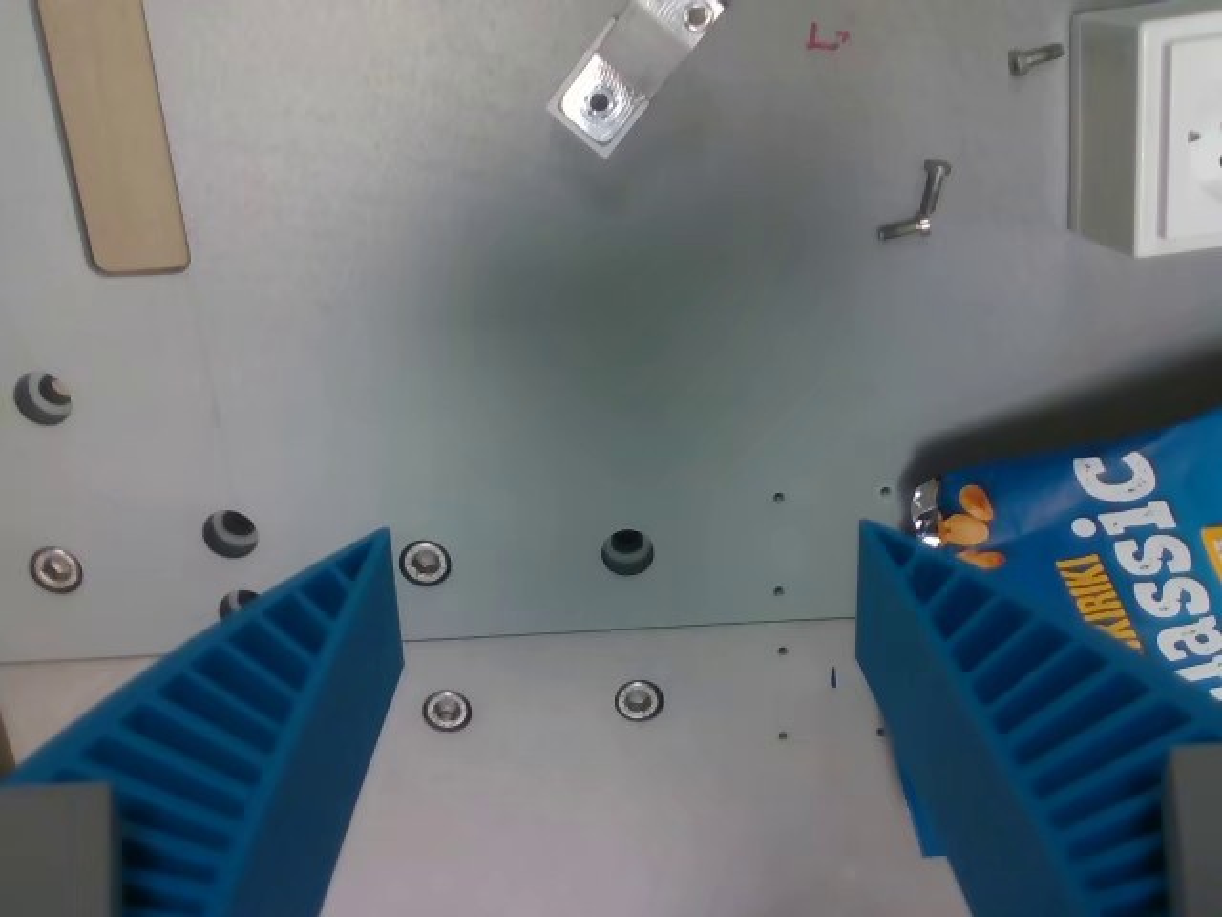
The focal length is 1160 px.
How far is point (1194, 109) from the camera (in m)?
0.272
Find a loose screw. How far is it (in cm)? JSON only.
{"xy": [927, 199], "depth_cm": 31.6}
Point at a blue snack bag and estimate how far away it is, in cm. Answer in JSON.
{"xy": [1089, 547], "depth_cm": 31.9}
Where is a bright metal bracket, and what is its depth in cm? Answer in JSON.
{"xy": [621, 77], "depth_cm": 29.9}
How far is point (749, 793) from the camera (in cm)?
39.7
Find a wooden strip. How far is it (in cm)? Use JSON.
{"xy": [115, 134], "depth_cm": 30.6}
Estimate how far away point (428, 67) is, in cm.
30.0
